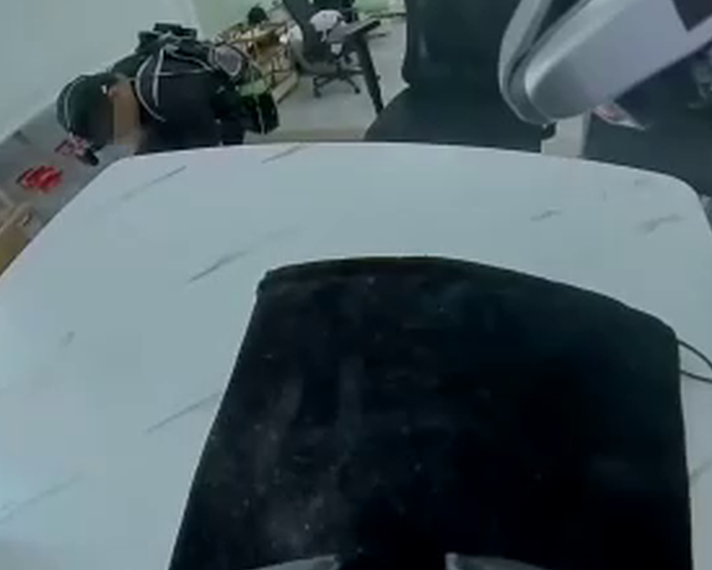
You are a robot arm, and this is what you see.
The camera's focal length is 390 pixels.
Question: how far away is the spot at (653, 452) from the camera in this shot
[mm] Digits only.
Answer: 122

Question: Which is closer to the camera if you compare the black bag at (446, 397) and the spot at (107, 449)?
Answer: black bag at (446, 397)

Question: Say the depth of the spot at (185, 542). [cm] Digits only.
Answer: 14.1

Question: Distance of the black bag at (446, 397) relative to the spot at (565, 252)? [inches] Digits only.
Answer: 6.6

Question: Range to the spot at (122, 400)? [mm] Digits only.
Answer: 230

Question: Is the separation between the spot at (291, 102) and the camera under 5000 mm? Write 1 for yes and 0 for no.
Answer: 1

